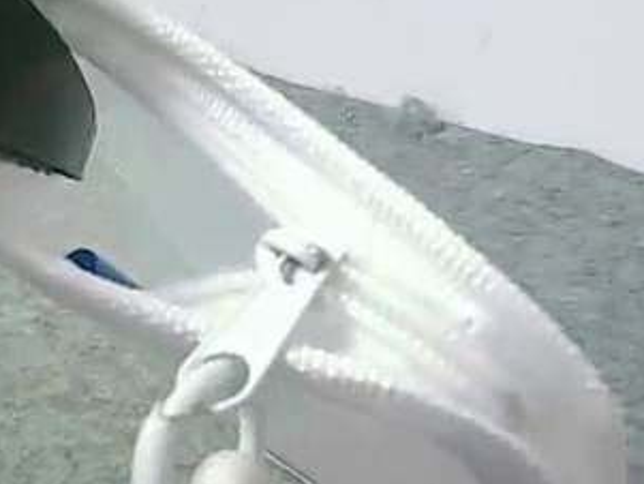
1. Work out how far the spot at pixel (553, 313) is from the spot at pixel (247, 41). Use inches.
15.6 inches
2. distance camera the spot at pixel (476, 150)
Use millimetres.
494 millimetres
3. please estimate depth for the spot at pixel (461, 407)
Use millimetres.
130 millimetres
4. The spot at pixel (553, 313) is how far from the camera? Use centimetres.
37.4 centimetres
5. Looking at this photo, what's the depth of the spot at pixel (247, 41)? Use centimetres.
70.3 centimetres
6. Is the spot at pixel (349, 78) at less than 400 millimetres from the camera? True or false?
false
